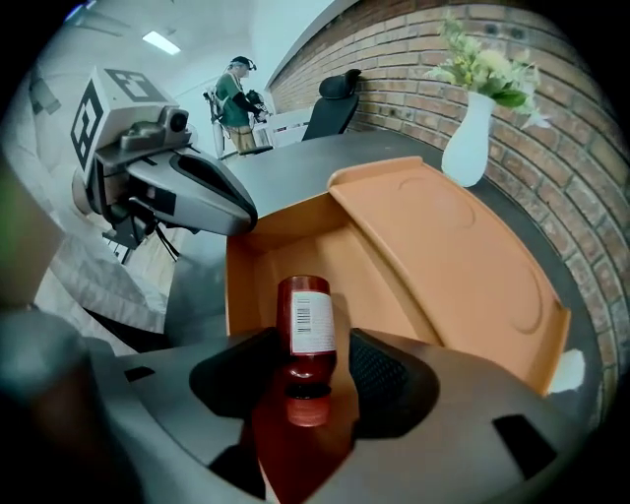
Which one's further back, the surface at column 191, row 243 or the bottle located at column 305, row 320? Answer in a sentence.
Checking the surface at column 191, row 243 against the bottle located at column 305, row 320, the farther from the camera turns out to be the surface at column 191, row 243.
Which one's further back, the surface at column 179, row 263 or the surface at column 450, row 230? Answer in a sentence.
Checking the surface at column 179, row 263 against the surface at column 450, row 230, the farther from the camera turns out to be the surface at column 179, row 263.
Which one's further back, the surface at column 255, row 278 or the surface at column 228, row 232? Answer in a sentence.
Checking the surface at column 255, row 278 against the surface at column 228, row 232, the farther from the camera turns out to be the surface at column 255, row 278.
